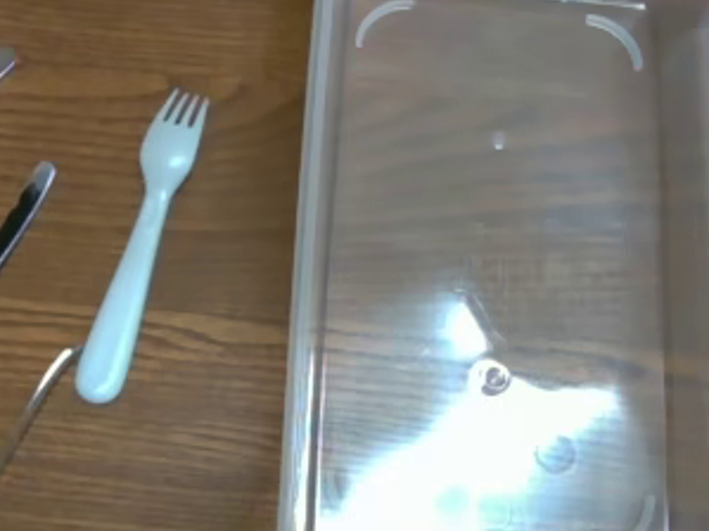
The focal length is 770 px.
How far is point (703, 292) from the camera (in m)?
0.367
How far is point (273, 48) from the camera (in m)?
0.389
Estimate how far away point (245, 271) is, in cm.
36.2
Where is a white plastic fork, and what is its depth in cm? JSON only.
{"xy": [167, 155], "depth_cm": 36.7}
